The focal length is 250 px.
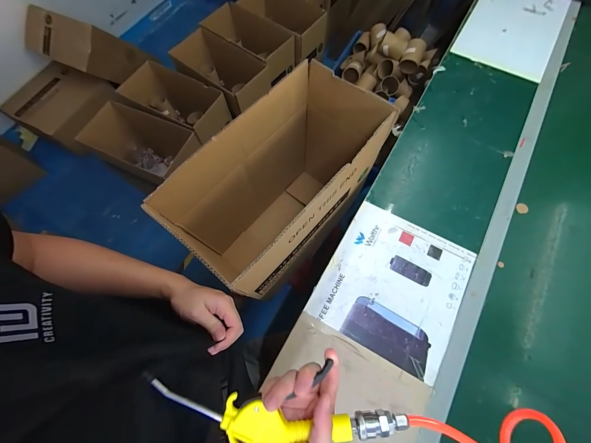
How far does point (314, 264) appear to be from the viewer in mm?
997

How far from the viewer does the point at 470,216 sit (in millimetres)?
644

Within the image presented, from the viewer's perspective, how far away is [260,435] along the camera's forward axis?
10.18 inches

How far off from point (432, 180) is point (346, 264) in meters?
0.336

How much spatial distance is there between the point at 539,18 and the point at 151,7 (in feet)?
8.116

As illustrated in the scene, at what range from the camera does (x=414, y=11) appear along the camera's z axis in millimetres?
1508

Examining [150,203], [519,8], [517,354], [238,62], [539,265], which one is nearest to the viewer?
[150,203]

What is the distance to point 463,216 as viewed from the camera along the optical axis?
0.645 m

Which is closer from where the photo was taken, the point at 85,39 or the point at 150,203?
the point at 150,203

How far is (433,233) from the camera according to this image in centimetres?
63.1

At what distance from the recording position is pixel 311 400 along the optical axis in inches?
11.31

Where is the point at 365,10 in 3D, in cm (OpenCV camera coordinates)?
(38.1, -115.4, 138.5)

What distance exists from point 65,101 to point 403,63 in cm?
191.0

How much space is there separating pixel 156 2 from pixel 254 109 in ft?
7.662

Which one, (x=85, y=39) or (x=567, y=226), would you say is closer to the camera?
(x=567, y=226)

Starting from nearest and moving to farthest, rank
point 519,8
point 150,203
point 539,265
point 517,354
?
point 150,203 < point 517,354 < point 539,265 < point 519,8

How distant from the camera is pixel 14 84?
1.439 meters

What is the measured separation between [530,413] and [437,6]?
221.0cm

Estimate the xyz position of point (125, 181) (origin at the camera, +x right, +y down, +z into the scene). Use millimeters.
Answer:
(-1007, -237, 1505)

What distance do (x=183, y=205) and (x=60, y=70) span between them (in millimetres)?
1733

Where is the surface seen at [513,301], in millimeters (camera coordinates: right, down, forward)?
(501, 184, 583)

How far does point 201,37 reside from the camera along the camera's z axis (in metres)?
1.341

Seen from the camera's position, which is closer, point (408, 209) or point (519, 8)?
point (408, 209)
